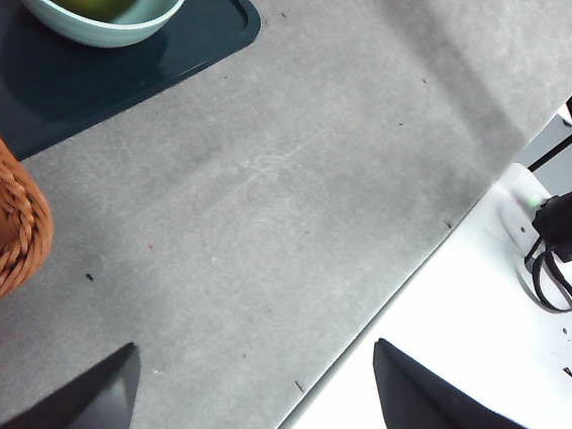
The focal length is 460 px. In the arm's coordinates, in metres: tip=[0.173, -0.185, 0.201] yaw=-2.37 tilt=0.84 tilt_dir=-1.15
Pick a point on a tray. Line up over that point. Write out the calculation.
Tray: pixel (191, 50)
Where the gripper would land: (153, 406)
Gap right in the picture ≈ 0.003 m
Gap up in the picture ≈ 0.265 m
Picture right, in the arm's axes = (cos(yaw), sin(yaw)) = (cos(-2.37), sin(-2.37)) = (-0.717, -0.697)
Picture up, in the arm's axes = (-sin(yaw), cos(yaw)) = (0.697, -0.717)
Move = gap right × picture right + gap up × picture up = 0.003 × (-0.717, -0.697) + 0.265 × (0.697, -0.717) = (0.183, -0.192) m
Goal = tip + move = (0.173, -0.185) + (0.183, -0.192) = (0.356, -0.377) m
Distance to move = √(0.183² + (-0.192)²) = 0.265 m
Lined up before the move (within 0.02 m)? 0.265 ≥ 0.02, so no
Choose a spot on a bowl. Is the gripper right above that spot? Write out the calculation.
Bowl: pixel (98, 25)
Where the gripper would land: (153, 406)
Gap right in the picture ≈ -0.062 m
Gap up in the picture ≈ 0.207 m
Picture right, in the arm's axes = (cos(yaw), sin(yaw)) = (cos(-2.37), sin(-2.37)) = (-0.717, -0.697)
Picture up, in the arm's axes = (-sin(yaw), cos(yaw)) = (0.697, -0.717)
Move = gap right × picture right + gap up × picture up = -0.062 × (-0.717, -0.697) + 0.207 × (0.697, -0.717) = (0.189, -0.105) m
Goal = tip + move = (0.173, -0.185) + (0.189, -0.105) = (0.362, -0.290) m
Distance to move = √(0.189² + (-0.105)²) = 0.216 m
Lined up (within 0.02 m)? 0.216 ≥ 0.02, so no
